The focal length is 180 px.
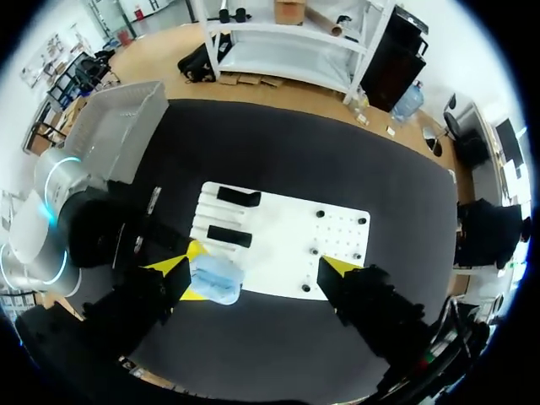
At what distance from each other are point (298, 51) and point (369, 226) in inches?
64.62

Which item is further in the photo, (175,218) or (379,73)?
(379,73)

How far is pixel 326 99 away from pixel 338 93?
0.584 ft

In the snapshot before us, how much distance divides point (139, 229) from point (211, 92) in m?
1.46

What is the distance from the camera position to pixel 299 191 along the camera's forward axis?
29.2 centimetres

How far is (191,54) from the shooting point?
1238 mm

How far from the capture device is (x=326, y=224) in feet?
0.90

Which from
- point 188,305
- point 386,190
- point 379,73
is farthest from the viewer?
point 379,73

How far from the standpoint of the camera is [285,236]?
0.888 ft

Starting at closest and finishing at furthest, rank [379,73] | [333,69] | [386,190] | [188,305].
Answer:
1. [188,305]
2. [386,190]
3. [379,73]
4. [333,69]

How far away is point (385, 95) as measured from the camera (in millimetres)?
1037

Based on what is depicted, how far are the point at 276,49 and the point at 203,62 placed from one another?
0.66 meters

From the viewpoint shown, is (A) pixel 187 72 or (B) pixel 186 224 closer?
(B) pixel 186 224

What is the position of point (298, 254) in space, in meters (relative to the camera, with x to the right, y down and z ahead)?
(0.060, 0.090, 0.263)

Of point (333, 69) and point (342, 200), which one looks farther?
point (333, 69)

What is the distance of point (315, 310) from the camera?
243 millimetres

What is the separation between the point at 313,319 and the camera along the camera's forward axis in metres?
0.24

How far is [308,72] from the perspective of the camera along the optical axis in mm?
1115

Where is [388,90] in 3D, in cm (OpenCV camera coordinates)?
(104.9, -86.4, 97.1)

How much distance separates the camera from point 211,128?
1.072 feet

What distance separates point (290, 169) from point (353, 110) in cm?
128.8

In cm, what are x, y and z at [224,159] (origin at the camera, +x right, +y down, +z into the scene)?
(-6.2, -6.7, 30.9)

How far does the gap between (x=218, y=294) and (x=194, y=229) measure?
161 millimetres
